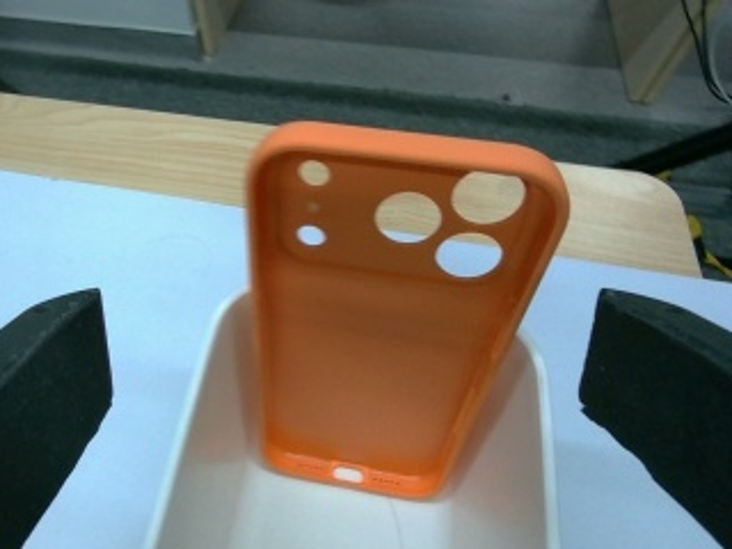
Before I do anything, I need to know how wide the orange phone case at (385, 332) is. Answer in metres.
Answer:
0.073 metres
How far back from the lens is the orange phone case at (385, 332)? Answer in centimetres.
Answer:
15.3 centimetres
